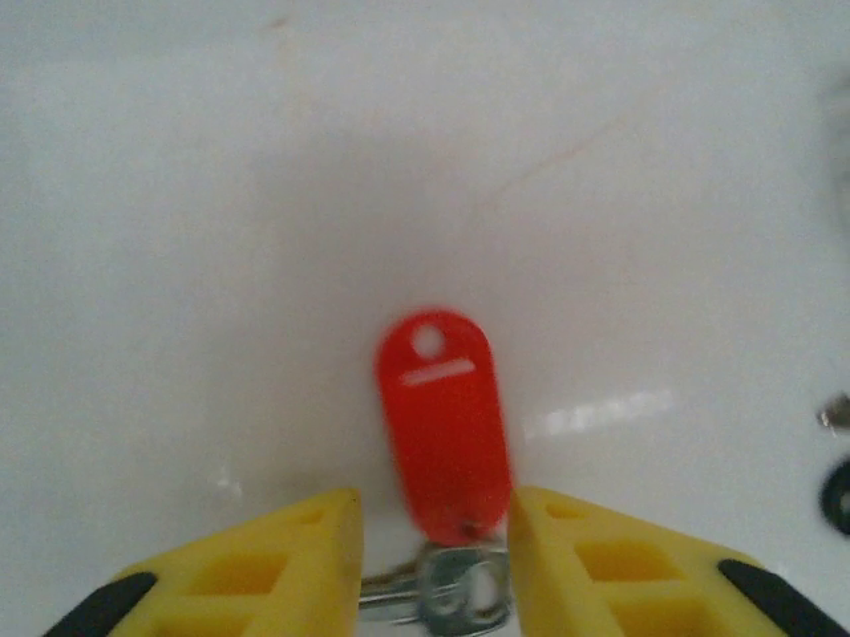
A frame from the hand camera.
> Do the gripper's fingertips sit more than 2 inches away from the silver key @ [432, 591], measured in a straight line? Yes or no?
No
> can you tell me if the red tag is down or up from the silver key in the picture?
Up
